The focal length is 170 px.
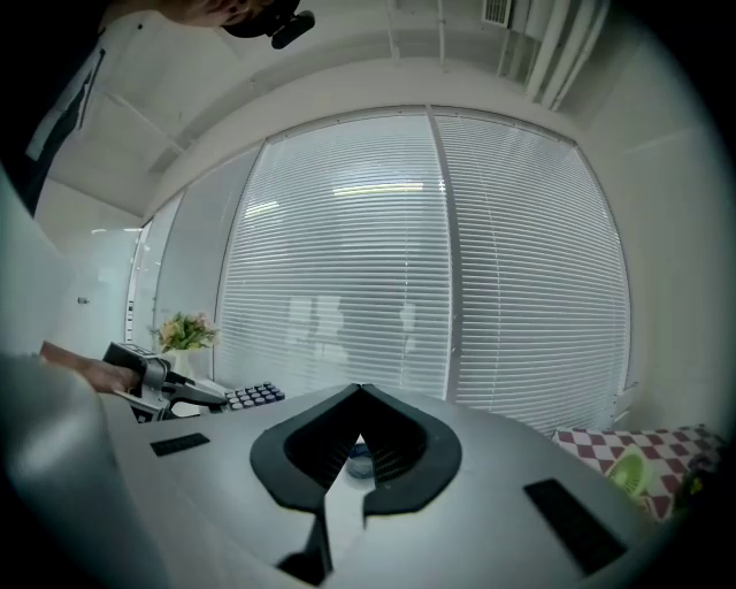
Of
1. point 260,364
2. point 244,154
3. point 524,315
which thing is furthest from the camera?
point 244,154

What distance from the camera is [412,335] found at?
20.92 inches

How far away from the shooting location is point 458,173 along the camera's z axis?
550 millimetres

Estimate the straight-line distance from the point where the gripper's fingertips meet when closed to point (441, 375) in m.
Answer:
0.50

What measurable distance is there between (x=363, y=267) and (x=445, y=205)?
0.37 meters

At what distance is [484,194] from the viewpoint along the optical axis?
522mm

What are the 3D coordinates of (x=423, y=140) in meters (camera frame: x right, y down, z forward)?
(0.252, -0.691, 0.597)

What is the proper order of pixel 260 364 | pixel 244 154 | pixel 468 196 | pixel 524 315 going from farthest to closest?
1. pixel 244 154
2. pixel 260 364
3. pixel 468 196
4. pixel 524 315

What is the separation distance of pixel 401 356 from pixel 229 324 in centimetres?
77.5

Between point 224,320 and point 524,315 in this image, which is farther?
point 224,320

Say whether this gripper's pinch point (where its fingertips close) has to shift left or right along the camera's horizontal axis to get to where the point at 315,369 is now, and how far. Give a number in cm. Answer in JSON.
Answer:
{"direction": "left", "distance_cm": 17.6}

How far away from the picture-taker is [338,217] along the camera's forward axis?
0.63 m

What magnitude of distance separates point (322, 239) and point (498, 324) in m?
0.68

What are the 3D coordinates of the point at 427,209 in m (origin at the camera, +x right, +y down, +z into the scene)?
(0.215, -0.310, 0.564)

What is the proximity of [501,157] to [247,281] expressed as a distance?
124.9 centimetres

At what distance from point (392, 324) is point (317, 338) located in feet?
0.87

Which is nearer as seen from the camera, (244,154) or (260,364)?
(260,364)

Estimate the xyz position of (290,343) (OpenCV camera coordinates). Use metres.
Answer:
(-0.288, 0.175, 0.612)

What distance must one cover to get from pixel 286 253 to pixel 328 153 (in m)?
0.53

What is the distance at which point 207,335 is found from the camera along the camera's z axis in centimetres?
52.5

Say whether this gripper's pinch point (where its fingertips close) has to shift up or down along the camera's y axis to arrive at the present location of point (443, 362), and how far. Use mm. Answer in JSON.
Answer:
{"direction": "down", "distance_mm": 155}

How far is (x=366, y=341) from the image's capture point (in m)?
0.56

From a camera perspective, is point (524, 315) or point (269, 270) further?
point (269, 270)

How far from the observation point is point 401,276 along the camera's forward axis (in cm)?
55.8

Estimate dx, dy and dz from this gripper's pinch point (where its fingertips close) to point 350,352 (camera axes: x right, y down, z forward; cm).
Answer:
(-4.9, 13.4, 45.8)

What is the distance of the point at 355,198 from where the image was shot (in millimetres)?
625

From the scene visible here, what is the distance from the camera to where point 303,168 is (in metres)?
0.70
